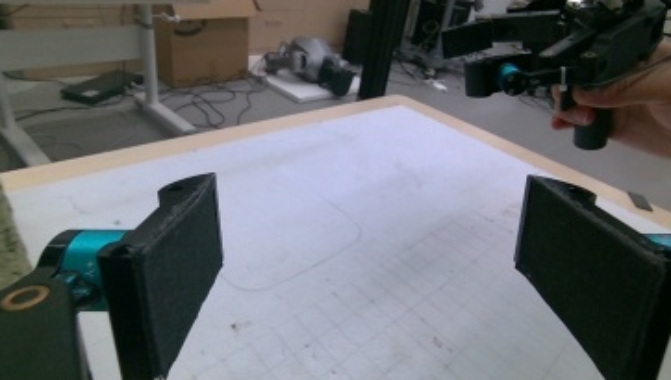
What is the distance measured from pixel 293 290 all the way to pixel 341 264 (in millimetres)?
53

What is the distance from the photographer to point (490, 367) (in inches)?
11.24

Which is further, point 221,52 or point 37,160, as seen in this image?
point 221,52

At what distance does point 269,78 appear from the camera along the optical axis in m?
2.617

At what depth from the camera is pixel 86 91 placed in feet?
6.485

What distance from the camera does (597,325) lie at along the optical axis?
0.076 m

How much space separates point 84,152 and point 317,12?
2148 mm

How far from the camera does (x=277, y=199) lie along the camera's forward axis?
1.377 feet

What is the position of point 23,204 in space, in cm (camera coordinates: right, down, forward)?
(-27.9, 1.3, 35.3)

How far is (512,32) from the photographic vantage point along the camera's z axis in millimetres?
306

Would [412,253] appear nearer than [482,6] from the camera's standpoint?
Yes

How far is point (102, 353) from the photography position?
0.821 ft

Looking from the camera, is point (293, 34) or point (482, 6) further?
point (482, 6)

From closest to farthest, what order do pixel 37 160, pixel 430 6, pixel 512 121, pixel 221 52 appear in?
pixel 37 160, pixel 221 52, pixel 512 121, pixel 430 6

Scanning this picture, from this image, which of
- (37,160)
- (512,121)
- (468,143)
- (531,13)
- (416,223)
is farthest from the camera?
(512,121)

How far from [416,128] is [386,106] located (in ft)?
0.362

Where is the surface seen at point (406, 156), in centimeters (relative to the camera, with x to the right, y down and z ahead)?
(9.7, -4.6, 55.1)

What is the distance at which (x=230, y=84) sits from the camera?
251.7cm

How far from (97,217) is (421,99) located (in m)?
2.706

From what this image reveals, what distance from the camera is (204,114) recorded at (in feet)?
6.886

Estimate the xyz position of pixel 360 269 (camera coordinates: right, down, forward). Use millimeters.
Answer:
(21, 69, 350)

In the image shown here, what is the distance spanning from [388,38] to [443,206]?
1223mm

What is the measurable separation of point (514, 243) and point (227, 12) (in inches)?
90.42
